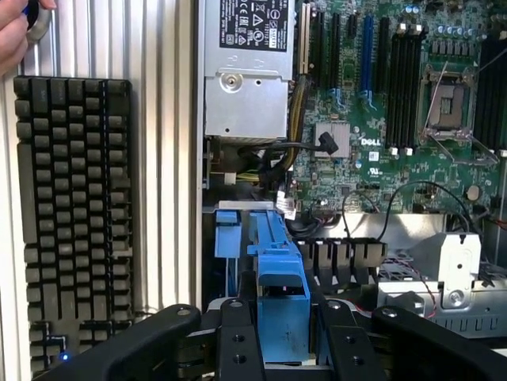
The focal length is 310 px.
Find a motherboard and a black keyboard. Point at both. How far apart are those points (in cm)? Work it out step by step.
Motherboard: at (409, 97), depth ≈ 40.0 cm
Black keyboard: at (73, 127), depth ≈ 34.8 cm
Offset across the image ≈ 40.7 cm
Depth offset = 40.0 - 34.8 = 5.2 cm
Total distance = sqrt(offset across the image^2 + depth offset^2) = sqrt(40.7^2 + 5.2^2) = 41.0 cm
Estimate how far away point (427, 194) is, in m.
0.42
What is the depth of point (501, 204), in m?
0.43
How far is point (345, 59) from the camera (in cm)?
38.8
